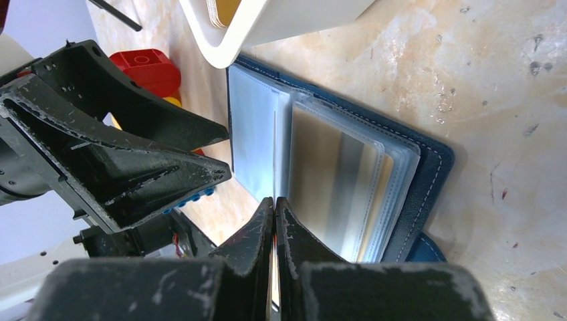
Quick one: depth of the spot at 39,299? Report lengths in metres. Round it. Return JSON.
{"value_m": 0.03}

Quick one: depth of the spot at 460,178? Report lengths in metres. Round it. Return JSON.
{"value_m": 0.11}

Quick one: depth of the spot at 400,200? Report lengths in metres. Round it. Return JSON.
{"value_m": 0.12}

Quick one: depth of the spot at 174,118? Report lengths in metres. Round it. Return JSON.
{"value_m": 0.23}

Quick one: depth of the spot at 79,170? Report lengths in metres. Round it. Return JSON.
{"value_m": 0.16}

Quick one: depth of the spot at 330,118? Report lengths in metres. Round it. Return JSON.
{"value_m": 0.14}

